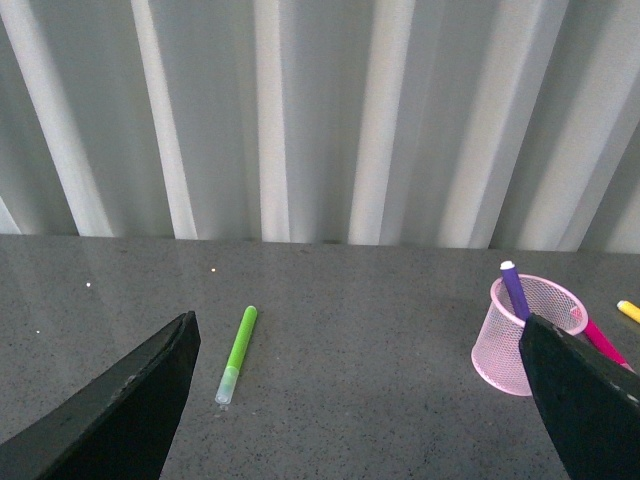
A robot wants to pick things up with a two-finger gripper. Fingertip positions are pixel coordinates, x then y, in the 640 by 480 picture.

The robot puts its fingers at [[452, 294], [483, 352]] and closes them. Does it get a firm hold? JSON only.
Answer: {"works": false, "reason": "misses"}

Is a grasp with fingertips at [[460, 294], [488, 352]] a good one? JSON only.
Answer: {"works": false, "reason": "slips"}

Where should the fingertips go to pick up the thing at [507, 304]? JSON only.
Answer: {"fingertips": [[468, 302], [550, 302]]}

